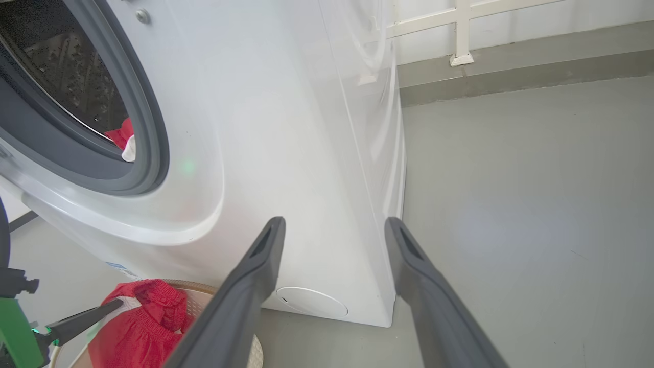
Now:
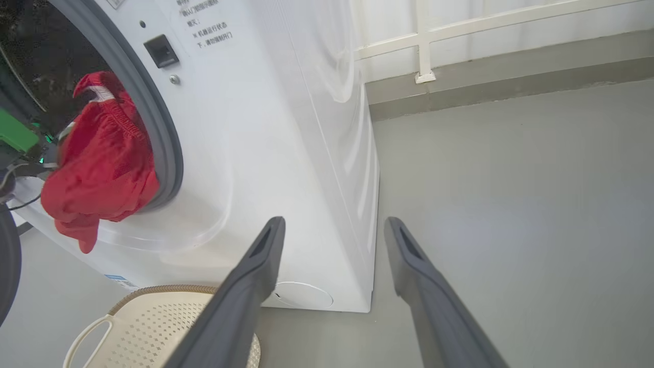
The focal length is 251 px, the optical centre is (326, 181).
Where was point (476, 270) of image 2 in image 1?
[523, 285]
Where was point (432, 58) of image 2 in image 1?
[470, 37]
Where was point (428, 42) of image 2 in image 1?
[467, 19]
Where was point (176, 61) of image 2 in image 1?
out of view
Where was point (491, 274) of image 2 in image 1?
[542, 291]
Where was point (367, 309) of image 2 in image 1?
[387, 324]
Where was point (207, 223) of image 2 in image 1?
[201, 214]
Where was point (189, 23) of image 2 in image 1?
out of view
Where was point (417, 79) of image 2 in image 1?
[452, 62]
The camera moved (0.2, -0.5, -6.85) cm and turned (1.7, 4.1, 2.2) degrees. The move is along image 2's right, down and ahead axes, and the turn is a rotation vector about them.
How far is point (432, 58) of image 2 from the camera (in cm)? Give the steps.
Same point in image 1: (470, 37)
Lens distortion: small
Without the rotation = (470, 37) rotated by (-1.7, -4.1, -2.2) degrees = (440, 47)
Shift in y = 47 - 58 = -11 px
Pixels from centre = 47 - 181 = -134 px
Depth = (focal length * move down - pixels from centre * move ahead) / shift = (251 * (-0.5) - (-134) * (-6.85)) / (-11) = (-125.5 - 917.9) / (-11) = -1043.4 / (-11) = 94.9 cm
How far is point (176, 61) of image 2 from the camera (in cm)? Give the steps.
Same point in image 1: out of view, so can't triangulate
Depth by eye: about 20.1 cm
